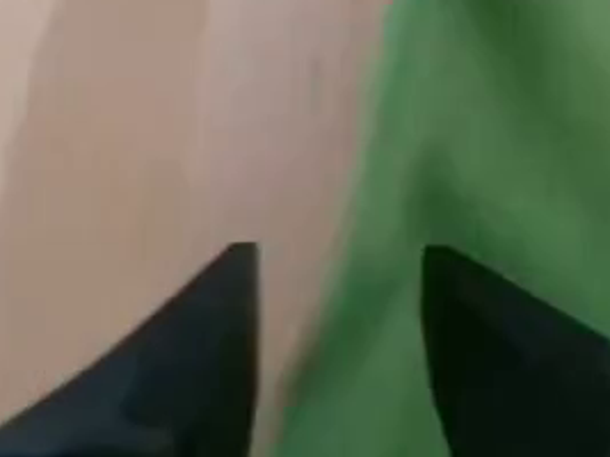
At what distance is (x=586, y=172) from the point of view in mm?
222

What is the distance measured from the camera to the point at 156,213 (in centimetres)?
19.9

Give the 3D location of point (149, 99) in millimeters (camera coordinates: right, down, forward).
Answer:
(-46, -38, 215)

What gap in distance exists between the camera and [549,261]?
0.681ft

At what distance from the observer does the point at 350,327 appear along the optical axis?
0.630 ft

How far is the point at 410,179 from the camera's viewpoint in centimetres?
21.4

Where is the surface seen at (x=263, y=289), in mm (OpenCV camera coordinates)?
(-11, 15, 194)

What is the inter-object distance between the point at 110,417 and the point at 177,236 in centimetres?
13.8

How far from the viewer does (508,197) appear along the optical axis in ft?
0.704

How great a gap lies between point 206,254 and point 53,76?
0.073 m

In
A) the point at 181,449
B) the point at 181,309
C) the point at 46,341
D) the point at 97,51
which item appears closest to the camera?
the point at 181,449

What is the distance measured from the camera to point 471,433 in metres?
0.095

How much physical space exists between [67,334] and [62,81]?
0.078 metres

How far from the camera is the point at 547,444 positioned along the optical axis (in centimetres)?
7.4

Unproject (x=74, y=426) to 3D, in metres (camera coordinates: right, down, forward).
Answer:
(-0.018, 0.016, 0.060)

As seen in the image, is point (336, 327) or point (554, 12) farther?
point (554, 12)

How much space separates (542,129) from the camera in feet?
0.745

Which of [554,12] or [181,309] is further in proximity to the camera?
[554,12]

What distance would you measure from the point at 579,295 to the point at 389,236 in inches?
2.10

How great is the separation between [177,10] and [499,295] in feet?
0.577

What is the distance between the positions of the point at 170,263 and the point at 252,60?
0.072 metres

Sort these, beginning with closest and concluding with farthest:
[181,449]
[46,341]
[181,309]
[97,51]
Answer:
[181,449], [181,309], [46,341], [97,51]
